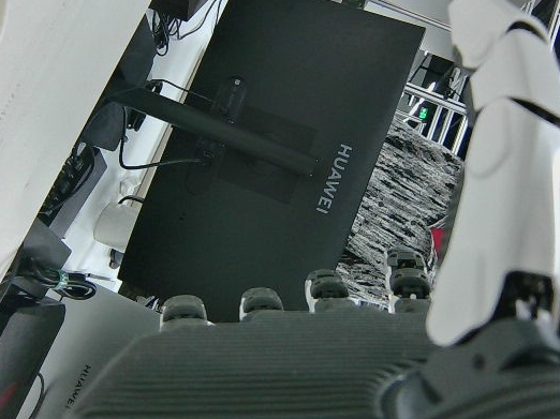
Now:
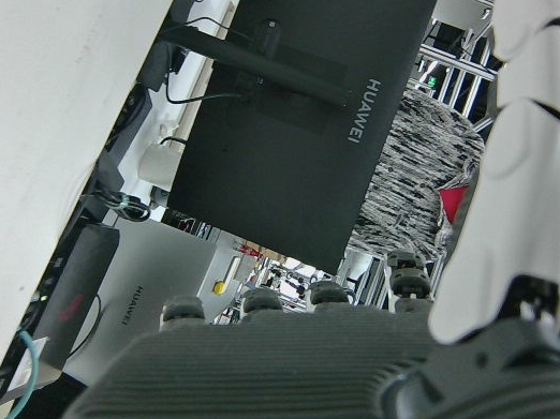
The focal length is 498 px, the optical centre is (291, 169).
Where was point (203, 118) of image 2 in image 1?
[158, 185]
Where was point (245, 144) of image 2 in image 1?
[204, 212]
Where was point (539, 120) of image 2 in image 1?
moved
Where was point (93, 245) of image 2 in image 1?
[28, 329]
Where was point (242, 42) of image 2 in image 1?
[203, 104]
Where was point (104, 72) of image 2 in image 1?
[24, 154]
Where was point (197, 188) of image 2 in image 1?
[152, 260]
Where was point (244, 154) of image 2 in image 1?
[203, 224]
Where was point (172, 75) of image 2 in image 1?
[131, 132]
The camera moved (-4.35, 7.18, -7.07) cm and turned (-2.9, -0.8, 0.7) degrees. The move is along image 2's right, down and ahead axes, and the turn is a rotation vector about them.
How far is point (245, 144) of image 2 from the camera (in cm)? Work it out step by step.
In image 1: (204, 212)
Lens distortion: small
With the camera's turn undone = (204, 212) rotated by (2.9, 0.8, -0.7) degrees = (212, 188)
Parallax in y = 188 − 144 = 44 px
Pixels from centre = 188 − 169 = 19 px
Depth = (focal length × move down − pixels from centre × move ahead) / parallax = (498 × 7.18 − 19 × (-7.07)) / 44 = (3575.64 − (-134.33)) / 44 = 3709.97 / 44 = 84.3 cm
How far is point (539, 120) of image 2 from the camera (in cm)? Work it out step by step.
In image 1: it moved, so can't triangulate
Depth ≈ 10.3 cm
